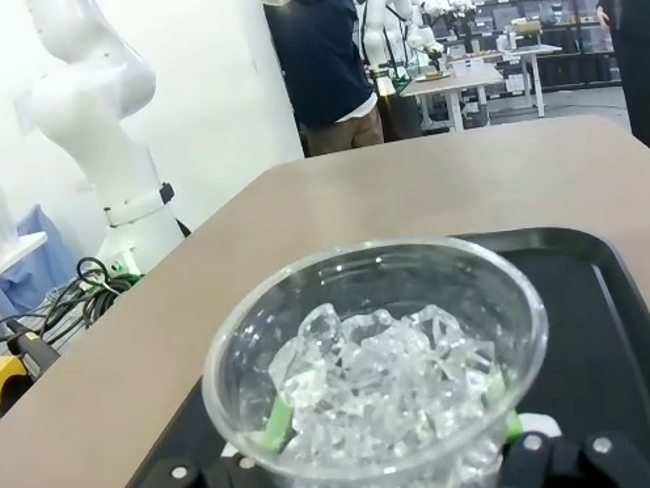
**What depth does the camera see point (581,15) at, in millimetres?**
approximately 4648 mm

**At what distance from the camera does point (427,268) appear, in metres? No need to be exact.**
approximately 0.14 m

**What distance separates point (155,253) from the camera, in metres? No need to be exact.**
approximately 0.74 m

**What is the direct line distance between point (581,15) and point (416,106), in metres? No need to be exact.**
approximately 3.52 m

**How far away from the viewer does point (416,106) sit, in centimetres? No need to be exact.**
approximately 292 cm

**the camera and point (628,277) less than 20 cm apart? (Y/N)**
N

